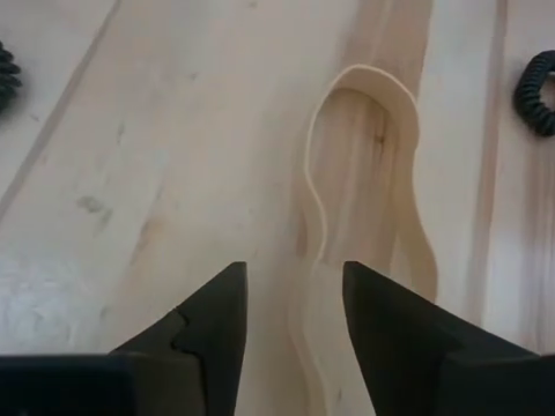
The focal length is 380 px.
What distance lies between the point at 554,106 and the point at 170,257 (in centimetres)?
20.5

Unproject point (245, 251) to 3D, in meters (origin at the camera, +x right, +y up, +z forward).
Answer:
(-0.011, -0.015, 0.131)

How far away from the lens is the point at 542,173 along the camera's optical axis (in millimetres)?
181

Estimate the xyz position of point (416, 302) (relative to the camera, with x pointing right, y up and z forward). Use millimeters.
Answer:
(29, -20, 79)

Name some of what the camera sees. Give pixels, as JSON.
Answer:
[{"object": "tan rubber band", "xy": [368, 173]}]

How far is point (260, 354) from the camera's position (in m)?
0.122

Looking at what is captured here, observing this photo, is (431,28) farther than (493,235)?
Yes

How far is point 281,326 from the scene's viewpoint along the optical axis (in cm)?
12.7

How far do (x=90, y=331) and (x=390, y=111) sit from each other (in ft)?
0.471

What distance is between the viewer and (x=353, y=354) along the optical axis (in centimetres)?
13.1

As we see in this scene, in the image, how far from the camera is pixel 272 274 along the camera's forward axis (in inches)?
5.16

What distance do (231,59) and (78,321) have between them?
0.112m

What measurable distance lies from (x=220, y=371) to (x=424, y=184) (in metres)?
0.124

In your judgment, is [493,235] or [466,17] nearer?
[493,235]

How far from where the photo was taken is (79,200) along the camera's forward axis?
12.0cm

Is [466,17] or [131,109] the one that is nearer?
[131,109]

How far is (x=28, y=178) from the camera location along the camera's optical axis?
11.8 cm

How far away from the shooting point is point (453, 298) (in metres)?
0.148
